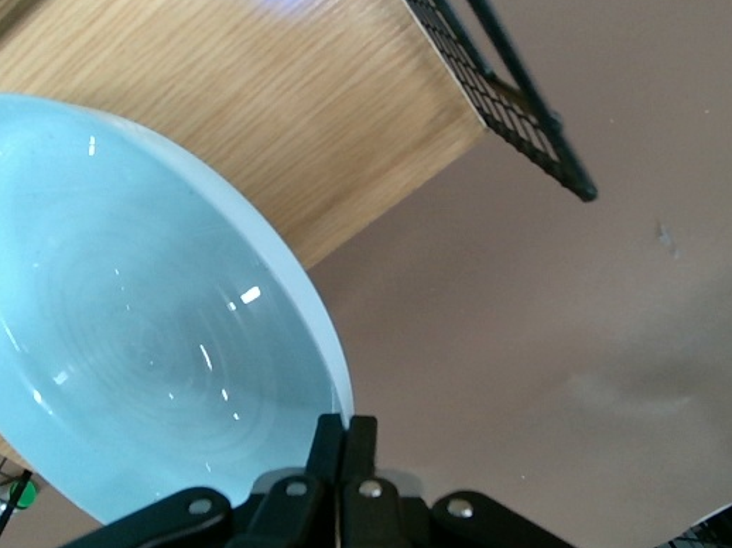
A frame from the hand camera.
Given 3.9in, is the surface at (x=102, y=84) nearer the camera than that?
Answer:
No
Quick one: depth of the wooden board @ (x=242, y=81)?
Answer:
8.1in
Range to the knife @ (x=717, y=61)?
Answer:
Not in view
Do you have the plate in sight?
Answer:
Yes
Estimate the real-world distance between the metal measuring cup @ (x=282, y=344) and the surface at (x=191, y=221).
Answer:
Metal measuring cup not found
